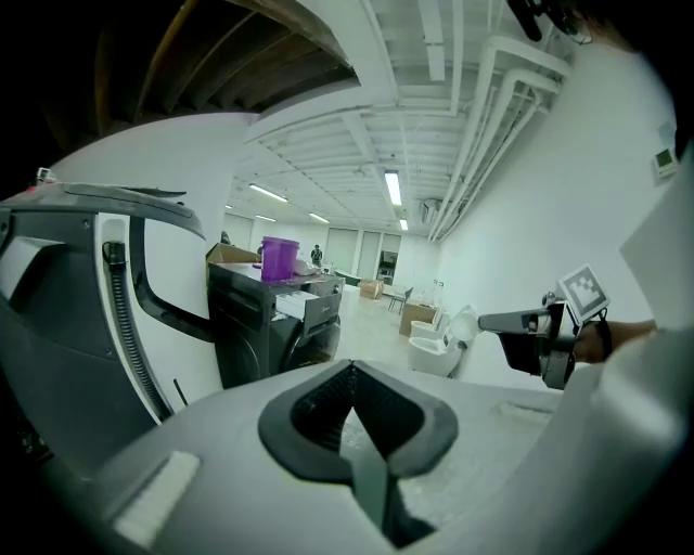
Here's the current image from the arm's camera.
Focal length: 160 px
What's the depth of the drawer @ [308, 306] in this frame, in metres? A rough figure will do.
0.5
Can you measure the drawer @ [308, 306] to the point at [246, 211], in metres? A rough figure will do.
5.0
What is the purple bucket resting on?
The purple bucket is resting on top of a dark, boxy appliance with an open drawer.
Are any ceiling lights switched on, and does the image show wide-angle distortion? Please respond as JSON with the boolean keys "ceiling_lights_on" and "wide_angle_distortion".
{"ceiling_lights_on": true, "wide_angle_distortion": true}
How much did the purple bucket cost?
The price of the purple bucket cannot be determined from the photo.
